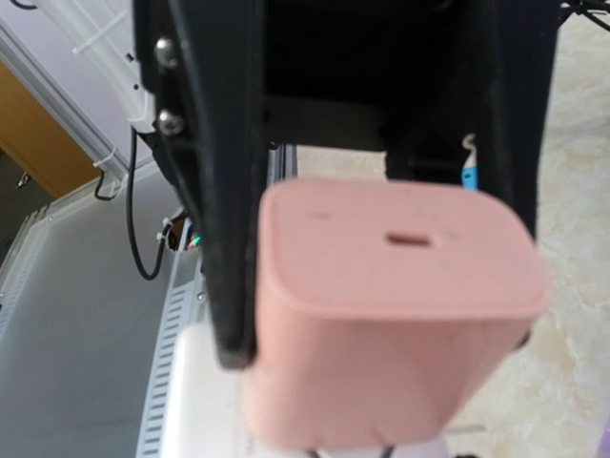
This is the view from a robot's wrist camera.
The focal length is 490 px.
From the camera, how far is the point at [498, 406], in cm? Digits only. 28.5
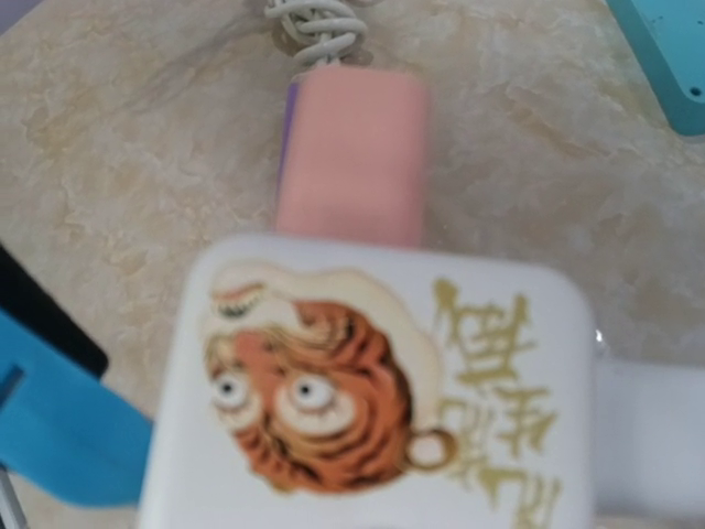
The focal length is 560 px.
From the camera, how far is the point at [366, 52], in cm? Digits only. 36.8
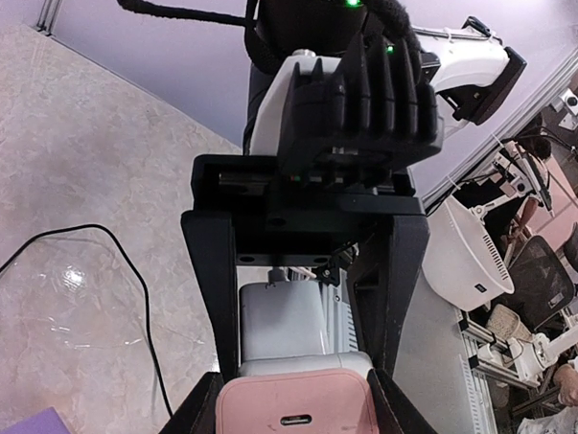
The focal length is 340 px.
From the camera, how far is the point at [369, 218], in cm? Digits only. 14.3
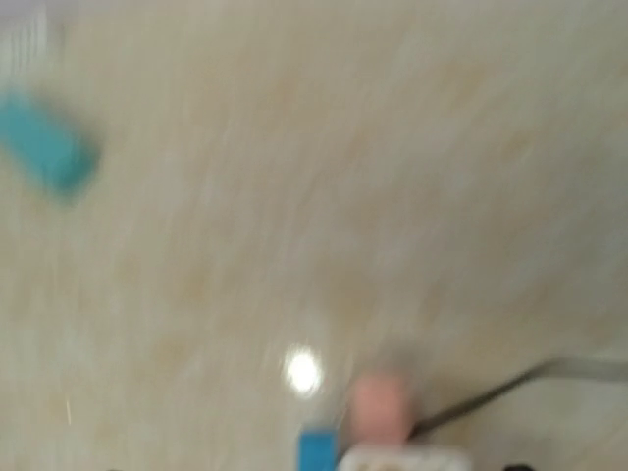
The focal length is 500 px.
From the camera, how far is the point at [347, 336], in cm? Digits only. 30.9
